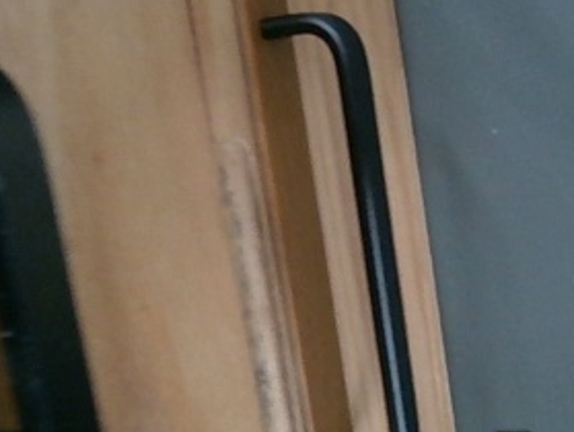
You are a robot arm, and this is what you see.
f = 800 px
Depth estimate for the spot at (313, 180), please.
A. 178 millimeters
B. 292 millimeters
B
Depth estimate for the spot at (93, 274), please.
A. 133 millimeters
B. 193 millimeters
B
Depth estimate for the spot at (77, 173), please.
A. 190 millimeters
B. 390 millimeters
A
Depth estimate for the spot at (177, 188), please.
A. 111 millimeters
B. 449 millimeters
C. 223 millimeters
C
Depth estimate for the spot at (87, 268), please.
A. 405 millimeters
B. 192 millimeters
B
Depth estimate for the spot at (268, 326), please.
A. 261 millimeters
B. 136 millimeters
A
